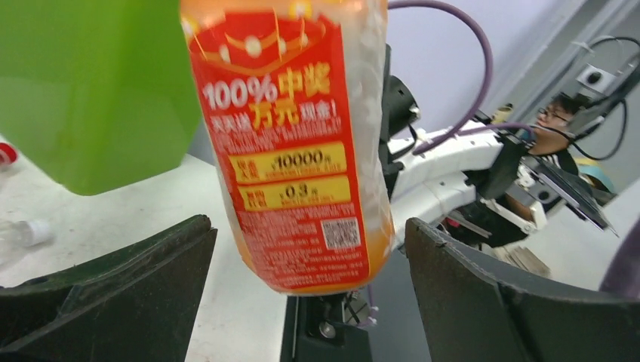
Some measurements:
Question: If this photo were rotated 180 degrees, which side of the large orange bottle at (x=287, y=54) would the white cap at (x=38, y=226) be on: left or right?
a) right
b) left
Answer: a)

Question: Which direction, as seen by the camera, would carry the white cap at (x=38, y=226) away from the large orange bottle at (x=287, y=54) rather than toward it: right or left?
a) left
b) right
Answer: a)

